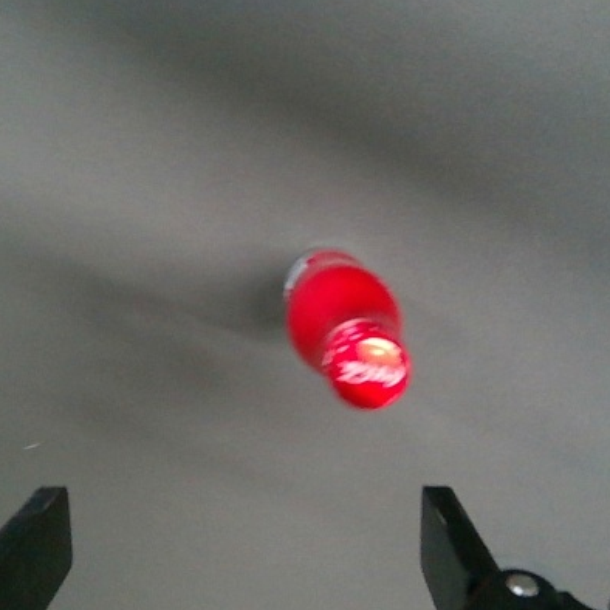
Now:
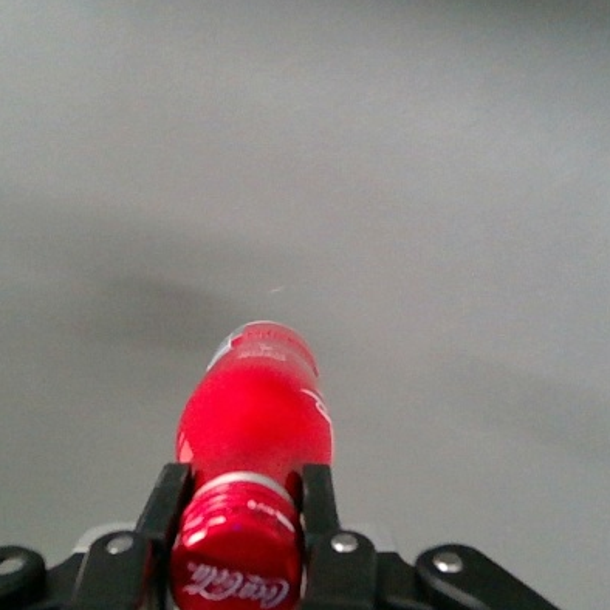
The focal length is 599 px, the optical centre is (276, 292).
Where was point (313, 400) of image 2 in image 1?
moved
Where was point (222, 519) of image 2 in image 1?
moved
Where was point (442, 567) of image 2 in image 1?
on the gripper
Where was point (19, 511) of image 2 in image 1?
out of view
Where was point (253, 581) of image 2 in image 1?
moved
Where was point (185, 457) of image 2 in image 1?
moved
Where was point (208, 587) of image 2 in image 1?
moved
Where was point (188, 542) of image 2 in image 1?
moved
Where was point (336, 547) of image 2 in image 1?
on the gripper
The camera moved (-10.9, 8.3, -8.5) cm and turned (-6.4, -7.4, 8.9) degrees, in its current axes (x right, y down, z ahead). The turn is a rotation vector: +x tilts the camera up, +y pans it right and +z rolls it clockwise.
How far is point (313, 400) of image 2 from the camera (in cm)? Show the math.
Match in image 1: it moved, so can't triangulate
Estimated depth ~ 18.5 cm
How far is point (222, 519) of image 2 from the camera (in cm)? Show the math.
Match in image 1: it moved, so can't triangulate
Estimated depth ~ 11.9 cm
